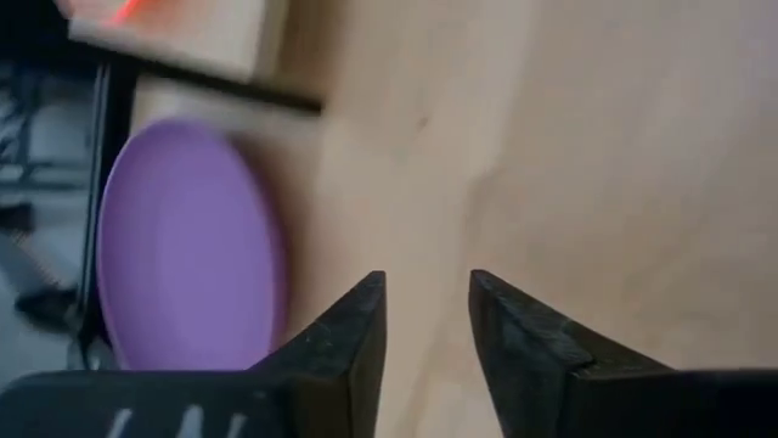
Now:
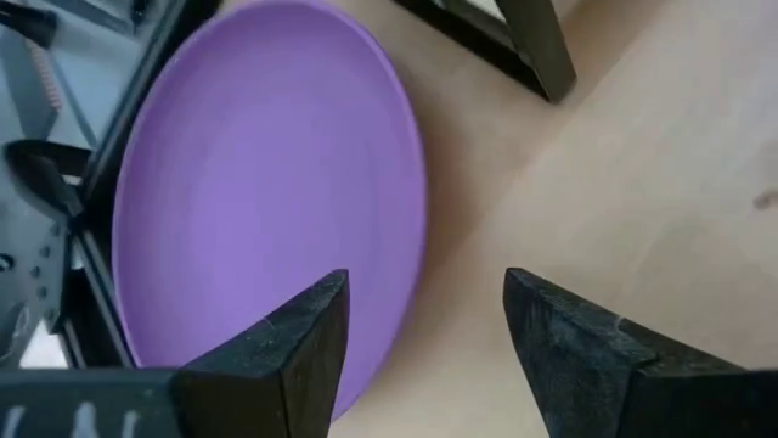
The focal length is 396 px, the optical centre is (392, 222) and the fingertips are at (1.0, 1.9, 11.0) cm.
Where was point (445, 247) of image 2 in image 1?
[297, 238]
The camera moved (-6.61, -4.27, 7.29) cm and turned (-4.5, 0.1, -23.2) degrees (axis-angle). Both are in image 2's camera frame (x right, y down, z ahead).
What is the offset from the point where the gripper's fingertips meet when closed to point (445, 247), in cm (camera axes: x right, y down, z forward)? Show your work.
Match in image 1: (297, 238)
Lens distortion: small
Without the rotation = (297, 238) rotated by (4.5, -0.1, 23.2) degrees = (304, 169)
Shift in x = 304 - 445 = -141 px
Pixels from centre = 304 - 392 = -88 px
Depth = (focal length * move right - pixels from centre * move ahead) / shift = (396 * (-6.61) - (-88) * 7.29) / (-141) = (-2617.56 - (-641.52)) / (-141) = -1976.04 / (-141) = 14.0 cm
Right of the camera = (x - centre x) * depth / focal length = (445 - 392) * 14.0 / 396 = 1.9 cm
Down from the camera = (y - centre y) * depth / focal length = (247 - 222) * 14.0 / 396 = 0.9 cm
From the fingertips = (right, down, depth) - fingertips = (1.9, 0.9, 14.0) - (1.0, 1.9, 11.0) = (0.9, -1.0, 3.0) cm
Between the fingers? no
